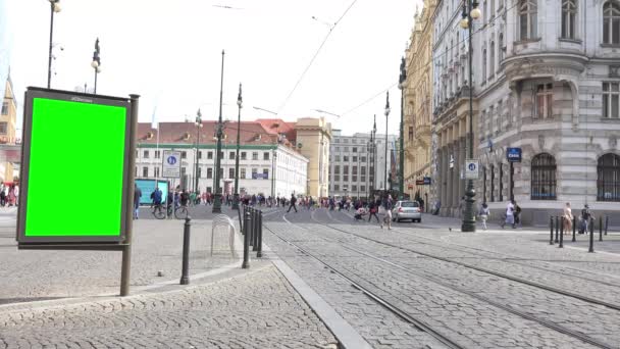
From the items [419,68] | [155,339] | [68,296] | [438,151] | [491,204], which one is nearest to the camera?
[155,339]

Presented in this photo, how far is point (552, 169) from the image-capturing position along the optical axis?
3484cm

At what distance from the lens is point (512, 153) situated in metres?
35.6

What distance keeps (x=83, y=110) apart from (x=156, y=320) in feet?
9.12

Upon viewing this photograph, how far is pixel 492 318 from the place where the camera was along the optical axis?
7535 mm

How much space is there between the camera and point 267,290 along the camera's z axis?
9625mm

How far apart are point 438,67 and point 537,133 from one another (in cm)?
2660

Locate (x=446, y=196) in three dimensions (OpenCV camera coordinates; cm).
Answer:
(1170, 188, 5603)

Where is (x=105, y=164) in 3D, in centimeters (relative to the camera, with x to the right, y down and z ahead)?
(-256, -12, 816)

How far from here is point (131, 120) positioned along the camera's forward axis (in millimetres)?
8320

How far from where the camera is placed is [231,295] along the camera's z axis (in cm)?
904

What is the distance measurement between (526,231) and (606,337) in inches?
1034

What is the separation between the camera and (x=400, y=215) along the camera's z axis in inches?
1633

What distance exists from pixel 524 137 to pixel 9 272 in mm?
30058

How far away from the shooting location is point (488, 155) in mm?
42875

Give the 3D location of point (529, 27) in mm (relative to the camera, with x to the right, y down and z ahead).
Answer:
(11996, -8044, 35594)

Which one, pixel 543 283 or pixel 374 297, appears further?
pixel 543 283

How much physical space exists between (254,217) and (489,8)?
108 feet

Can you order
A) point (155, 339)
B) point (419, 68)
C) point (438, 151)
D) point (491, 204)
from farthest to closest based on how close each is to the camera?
point (419, 68), point (438, 151), point (491, 204), point (155, 339)

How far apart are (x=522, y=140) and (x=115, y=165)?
30.8 m

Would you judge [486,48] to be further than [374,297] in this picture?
Yes

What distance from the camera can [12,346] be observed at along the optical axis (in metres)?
5.73

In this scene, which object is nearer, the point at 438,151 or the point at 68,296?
the point at 68,296
